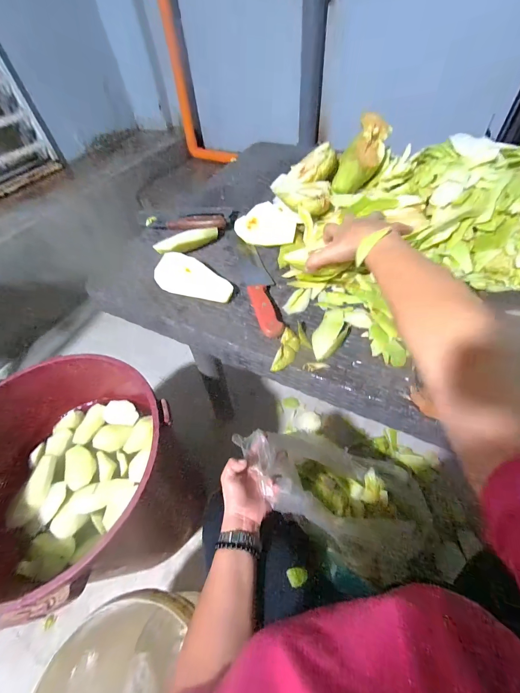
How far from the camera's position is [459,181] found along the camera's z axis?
1.498 ft

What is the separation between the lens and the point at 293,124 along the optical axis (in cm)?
157.8

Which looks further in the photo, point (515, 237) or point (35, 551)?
point (35, 551)

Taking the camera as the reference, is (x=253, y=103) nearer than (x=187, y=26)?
No

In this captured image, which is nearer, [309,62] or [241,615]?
[241,615]

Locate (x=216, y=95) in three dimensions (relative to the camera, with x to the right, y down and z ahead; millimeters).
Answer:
(-229, -1340, 1506)

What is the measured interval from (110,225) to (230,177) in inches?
45.44

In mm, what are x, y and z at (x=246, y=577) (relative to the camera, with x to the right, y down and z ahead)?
(-18, 308, 376)

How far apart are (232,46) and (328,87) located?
54.6 centimetres

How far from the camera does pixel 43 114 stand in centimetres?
139.7

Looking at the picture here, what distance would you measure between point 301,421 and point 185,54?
1.811m

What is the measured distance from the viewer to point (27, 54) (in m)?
1.259

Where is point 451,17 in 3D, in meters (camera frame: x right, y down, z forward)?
(0.637, -1.096, 0.940)

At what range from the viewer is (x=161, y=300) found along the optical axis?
0.473 meters

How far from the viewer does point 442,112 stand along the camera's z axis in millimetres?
1095

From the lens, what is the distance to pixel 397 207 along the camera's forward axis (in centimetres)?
47.7

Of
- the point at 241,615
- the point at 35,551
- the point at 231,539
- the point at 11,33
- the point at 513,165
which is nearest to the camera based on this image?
the point at 241,615

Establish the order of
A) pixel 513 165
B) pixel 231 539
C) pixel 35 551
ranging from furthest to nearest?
pixel 35 551, pixel 513 165, pixel 231 539

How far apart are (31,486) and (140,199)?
1.431 metres

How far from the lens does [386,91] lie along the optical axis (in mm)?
1170

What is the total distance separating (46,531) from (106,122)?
6.508ft

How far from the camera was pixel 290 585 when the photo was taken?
1.324 ft

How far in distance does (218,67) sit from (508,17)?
1193 mm
